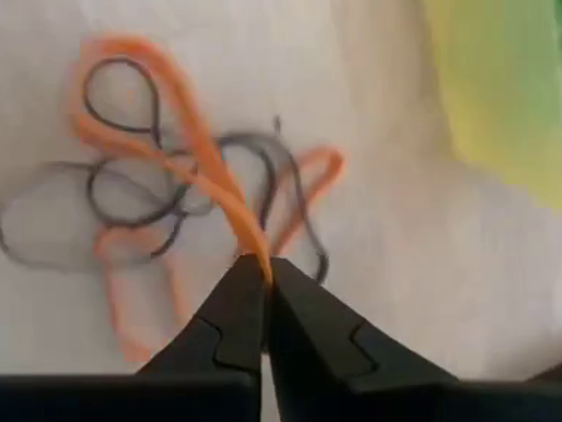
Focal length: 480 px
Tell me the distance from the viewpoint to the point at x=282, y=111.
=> 19.7 cm.
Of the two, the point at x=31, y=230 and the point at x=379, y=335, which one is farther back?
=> The point at x=31, y=230.
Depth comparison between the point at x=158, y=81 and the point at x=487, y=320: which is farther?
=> The point at x=487, y=320.
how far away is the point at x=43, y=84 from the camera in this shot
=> 16.1 cm.
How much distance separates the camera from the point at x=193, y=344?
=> 6.5 cm.
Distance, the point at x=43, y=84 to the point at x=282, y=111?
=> 9.2 cm.
